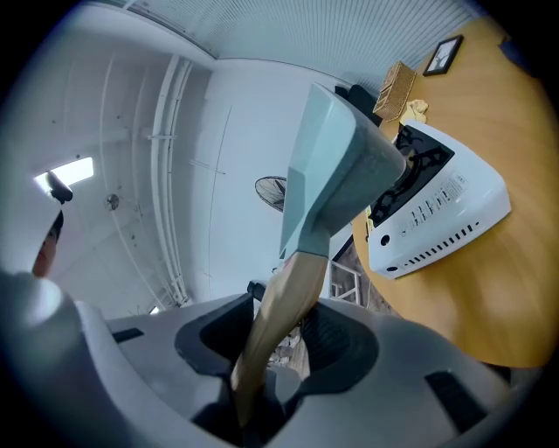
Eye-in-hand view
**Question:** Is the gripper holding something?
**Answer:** Yes, the gripper is holding an object with a pale wooden handle and a light blue-green head.

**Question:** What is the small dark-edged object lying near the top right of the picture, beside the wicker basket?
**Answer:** A picture frame

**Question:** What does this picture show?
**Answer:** A wide-angle view from a gripper holding a wooden-handled, light blue-green utensil near a wooden table with a white appliance on it, in a room with white walls.

**Question:** Work out how far the point at [284, 301] is from the camera's viewpoint. Answer in metres.
**Answer:** 0.07 m

**Question:** distance between the surface at [261, 156] and the point at [284, 301] (metres)?
**Answer:** 1.55 m

